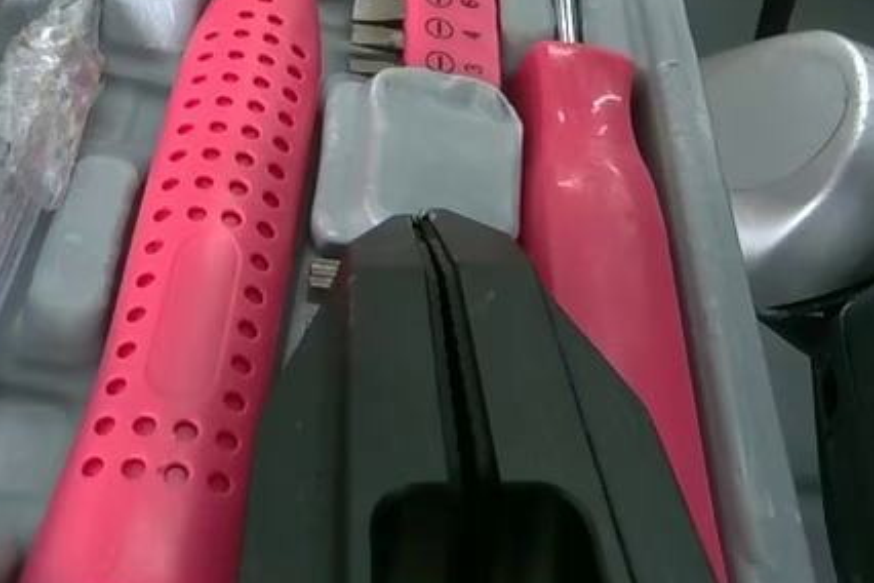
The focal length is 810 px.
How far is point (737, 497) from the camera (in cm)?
9.2
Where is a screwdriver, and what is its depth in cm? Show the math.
Location: (591, 214)
Endpoints: (521, 211), (652, 184)
Size in pixels = sqrt((652 - 521)^2 + (211 - 184)^2) = 134 px
Physical size ≈ 2.0 cm
Depth = focal length * physical size / size in pixels = 810 * 2.0 / 134 = 12.1 cm
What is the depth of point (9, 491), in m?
0.089
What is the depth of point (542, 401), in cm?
6.3
